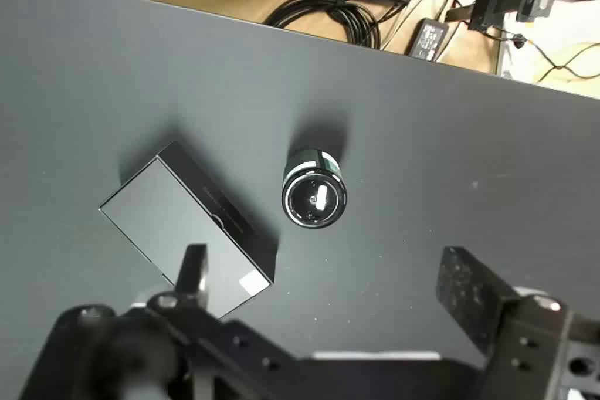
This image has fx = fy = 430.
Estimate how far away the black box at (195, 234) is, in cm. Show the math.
True size ≈ 19.4 cm
Opposite edges: (137, 173), (252, 295)
Size in the image = √((252 - 137)² + (295 - 173)²) = 168 px
Depth = focal length · true size / size in the image = 430 · 19.4 / 168 = 49.7 cm
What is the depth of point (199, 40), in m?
0.48
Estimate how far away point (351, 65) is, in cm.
47.5
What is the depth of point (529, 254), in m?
0.54
